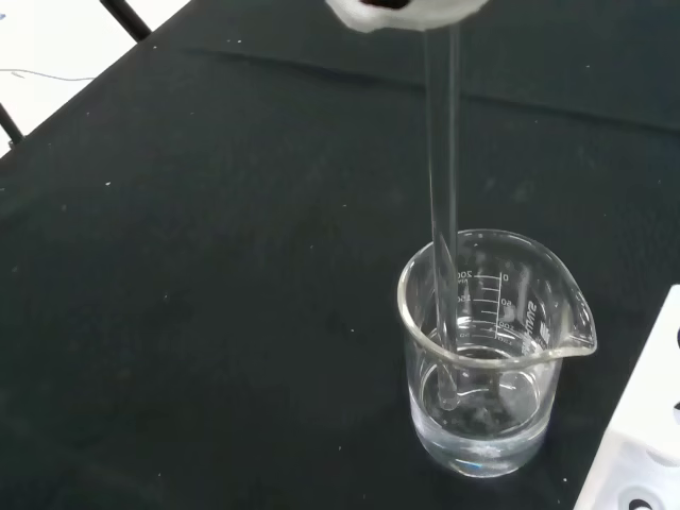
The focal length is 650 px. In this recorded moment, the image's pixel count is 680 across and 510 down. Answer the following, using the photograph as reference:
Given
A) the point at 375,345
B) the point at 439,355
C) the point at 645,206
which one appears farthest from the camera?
the point at 645,206

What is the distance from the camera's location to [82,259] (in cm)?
42.2

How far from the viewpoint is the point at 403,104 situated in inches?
19.49

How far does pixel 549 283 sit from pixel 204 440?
7.27 inches

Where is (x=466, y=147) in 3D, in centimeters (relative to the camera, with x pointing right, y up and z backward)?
(8.6, 7.6, -45.4)

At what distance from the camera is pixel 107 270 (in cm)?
41.4

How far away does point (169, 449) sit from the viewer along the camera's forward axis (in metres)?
0.325

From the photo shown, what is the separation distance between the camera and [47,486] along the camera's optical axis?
0.320 meters

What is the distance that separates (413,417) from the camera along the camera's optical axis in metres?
0.296

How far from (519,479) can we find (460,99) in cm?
29.4

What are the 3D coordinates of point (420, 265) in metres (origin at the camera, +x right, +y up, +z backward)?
(0.031, -0.004, -0.263)

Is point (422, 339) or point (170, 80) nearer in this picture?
point (422, 339)

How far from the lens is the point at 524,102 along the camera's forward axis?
0.479 metres

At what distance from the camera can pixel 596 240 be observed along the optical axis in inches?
15.10

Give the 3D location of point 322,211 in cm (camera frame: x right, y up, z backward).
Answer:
(-1.4, 2.9, -42.7)

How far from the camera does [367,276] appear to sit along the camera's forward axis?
38.5cm

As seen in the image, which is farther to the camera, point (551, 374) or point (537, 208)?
point (537, 208)

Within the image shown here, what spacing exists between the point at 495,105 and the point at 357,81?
113 mm

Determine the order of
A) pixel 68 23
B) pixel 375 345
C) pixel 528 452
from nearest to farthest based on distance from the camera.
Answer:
pixel 528 452, pixel 375 345, pixel 68 23

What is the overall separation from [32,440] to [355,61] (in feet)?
1.215

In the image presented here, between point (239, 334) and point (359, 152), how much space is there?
0.167 metres

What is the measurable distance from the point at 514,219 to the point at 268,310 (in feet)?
0.530

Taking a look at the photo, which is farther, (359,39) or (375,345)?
(359,39)
